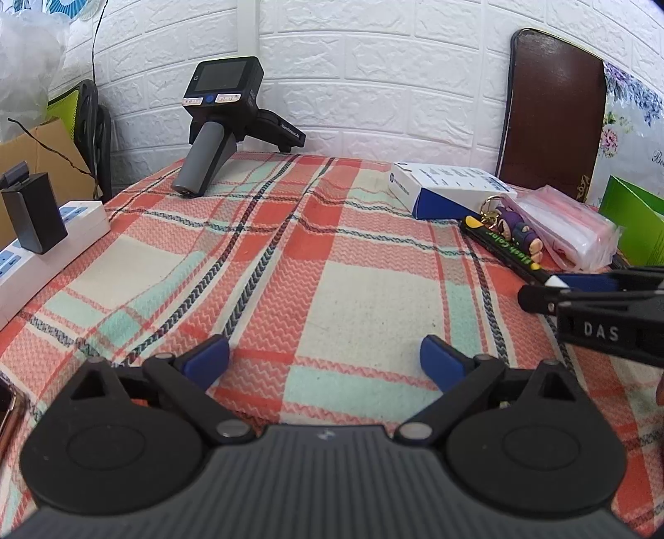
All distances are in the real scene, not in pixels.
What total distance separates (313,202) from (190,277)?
4.87 inches

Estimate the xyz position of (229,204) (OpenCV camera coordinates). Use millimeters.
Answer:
(-88, -59, 276)

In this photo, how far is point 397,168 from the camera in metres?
0.287

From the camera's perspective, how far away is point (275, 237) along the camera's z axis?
21.7cm

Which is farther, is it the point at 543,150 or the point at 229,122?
the point at 543,150

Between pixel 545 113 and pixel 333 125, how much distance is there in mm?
321

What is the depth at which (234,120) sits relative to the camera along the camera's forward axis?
0.320m

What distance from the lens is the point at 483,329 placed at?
0.158 m

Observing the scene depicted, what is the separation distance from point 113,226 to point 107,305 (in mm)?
120

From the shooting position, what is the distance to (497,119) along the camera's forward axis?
0.359 m

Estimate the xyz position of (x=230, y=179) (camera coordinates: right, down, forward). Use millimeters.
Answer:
(-105, -99, 330)

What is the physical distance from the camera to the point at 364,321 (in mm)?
162

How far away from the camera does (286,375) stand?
0.439 ft

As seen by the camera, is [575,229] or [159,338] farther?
[575,229]

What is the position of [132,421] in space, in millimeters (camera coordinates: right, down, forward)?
(-45, 36, 56)

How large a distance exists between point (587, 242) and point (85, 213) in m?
0.434

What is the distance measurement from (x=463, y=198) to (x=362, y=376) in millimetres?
195

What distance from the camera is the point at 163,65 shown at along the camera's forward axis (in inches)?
15.22

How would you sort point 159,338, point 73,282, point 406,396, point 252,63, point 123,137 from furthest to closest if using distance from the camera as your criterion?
point 123,137
point 252,63
point 73,282
point 159,338
point 406,396

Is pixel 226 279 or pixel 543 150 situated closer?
pixel 226 279

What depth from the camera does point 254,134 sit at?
1.194 feet

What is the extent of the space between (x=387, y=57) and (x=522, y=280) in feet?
1.109

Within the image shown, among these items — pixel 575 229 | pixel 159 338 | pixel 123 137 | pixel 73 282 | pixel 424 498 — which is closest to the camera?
pixel 424 498
